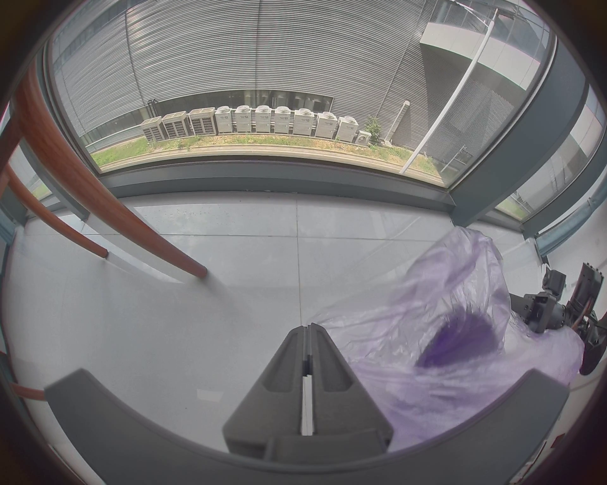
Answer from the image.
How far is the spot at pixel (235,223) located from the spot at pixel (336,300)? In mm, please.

approx. 289 mm

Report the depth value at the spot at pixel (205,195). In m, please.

approx. 0.392 m

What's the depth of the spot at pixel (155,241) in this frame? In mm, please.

approx. 160 mm

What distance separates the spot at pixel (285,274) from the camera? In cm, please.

approx. 34.1 cm

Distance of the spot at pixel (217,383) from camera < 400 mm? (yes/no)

yes

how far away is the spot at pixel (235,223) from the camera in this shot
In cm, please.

approx. 37.3 cm

